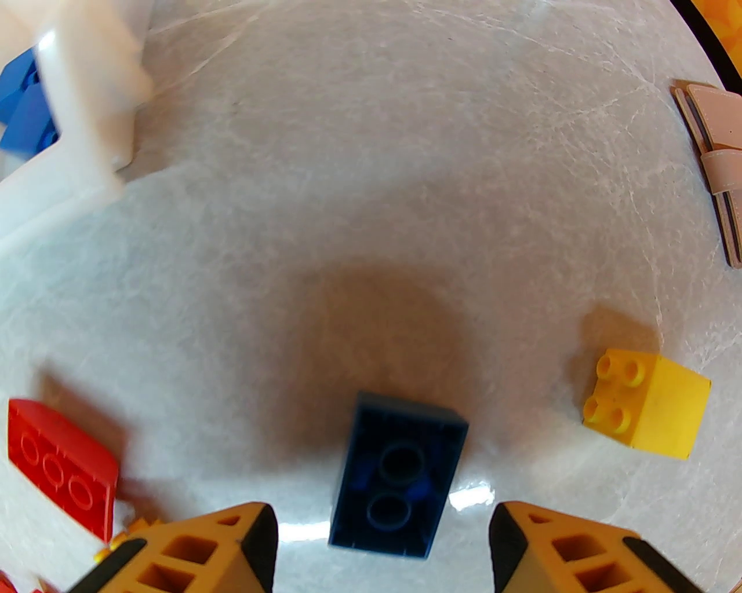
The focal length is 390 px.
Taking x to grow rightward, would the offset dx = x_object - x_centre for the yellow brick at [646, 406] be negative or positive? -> positive
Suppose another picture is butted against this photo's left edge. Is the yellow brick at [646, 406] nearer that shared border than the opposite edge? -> no
